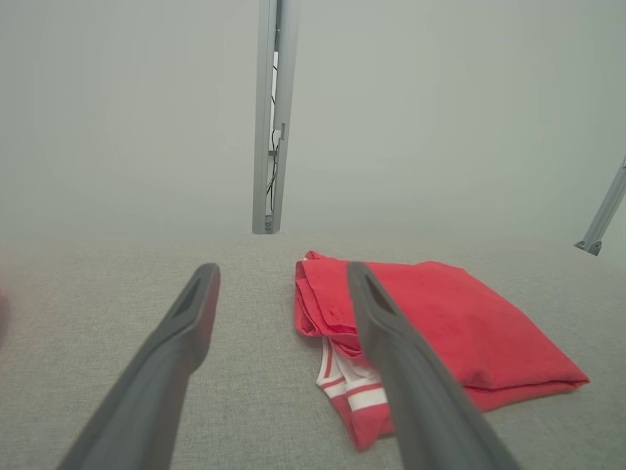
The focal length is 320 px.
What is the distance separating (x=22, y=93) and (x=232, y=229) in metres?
0.499

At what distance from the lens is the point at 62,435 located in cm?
19.0

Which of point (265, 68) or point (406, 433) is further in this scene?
point (265, 68)

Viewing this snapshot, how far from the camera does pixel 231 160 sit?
0.715m

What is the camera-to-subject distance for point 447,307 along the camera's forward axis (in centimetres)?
29.6

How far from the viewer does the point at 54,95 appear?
1.868 feet

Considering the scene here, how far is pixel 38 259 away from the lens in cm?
36.2

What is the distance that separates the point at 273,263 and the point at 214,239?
11.1 centimetres

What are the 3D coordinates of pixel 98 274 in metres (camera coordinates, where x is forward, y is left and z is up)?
(0.345, 0.241, -0.045)

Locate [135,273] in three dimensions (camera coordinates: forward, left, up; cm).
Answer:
(35.5, 20.3, -4.4)

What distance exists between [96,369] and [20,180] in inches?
24.83

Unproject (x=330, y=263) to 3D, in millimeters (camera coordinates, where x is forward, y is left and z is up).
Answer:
(339, -17, -30)

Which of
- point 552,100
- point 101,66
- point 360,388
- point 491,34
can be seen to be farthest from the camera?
point 552,100

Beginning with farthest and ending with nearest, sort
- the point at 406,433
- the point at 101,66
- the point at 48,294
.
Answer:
1. the point at 101,66
2. the point at 48,294
3. the point at 406,433

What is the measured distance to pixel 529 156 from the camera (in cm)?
89.7

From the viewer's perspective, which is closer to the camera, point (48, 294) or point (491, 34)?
point (48, 294)

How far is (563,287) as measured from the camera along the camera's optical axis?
0.445 m

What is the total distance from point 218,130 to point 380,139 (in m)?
0.378

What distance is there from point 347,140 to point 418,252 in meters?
0.379

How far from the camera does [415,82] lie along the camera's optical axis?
0.743 meters

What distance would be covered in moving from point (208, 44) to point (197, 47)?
21 mm

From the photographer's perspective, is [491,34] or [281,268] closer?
[281,268]

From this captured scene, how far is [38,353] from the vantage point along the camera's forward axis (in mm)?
238
